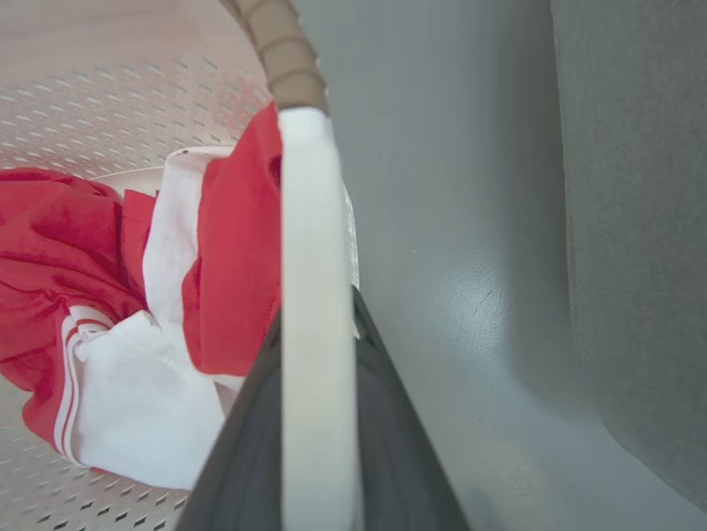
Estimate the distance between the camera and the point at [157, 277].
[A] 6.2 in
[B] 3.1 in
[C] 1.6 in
A
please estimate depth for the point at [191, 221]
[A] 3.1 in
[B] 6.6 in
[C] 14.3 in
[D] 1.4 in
B
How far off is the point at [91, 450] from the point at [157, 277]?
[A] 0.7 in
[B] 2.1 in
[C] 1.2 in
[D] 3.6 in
D
